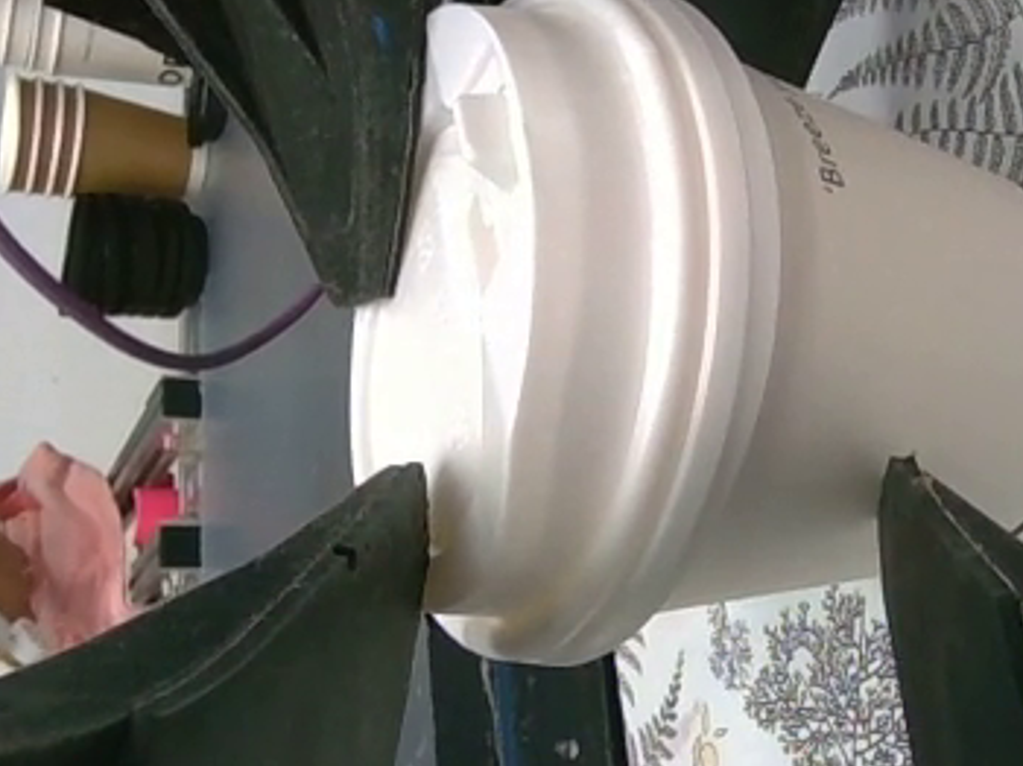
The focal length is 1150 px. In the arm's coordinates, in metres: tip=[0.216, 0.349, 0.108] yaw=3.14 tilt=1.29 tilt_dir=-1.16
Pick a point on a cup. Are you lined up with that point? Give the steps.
Cup: pixel (700, 296)
Where the gripper would land if lowered vertically: (659, 493)
Offset right in the image ≈ 0.024 m
Offset up in the image ≈ 0.019 m
Image right, in the arm's axes = (cos(yaw), sin(yaw)) = (cos(3.14), sin(3.14)) = (-1.000, 0.002)
Image up, in the arm's axes = (-sin(yaw), cos(yaw)) = (-0.002, -1.000)
Move = offset right · image right + offset up · image up = 0.024 · (-1.000, 0.002) + 0.019 · (-0.002, -1.000) = (-0.024, -0.019) m
New position = tip + move = (0.216, 0.349) + (-0.024, -0.019) = (0.192, 0.330) m
Distance to move = √((-0.024)² + (-0.019)²) = 0.031 m
Lined up (within 0.02 m)? 0.031 ≥ 0.02, so no
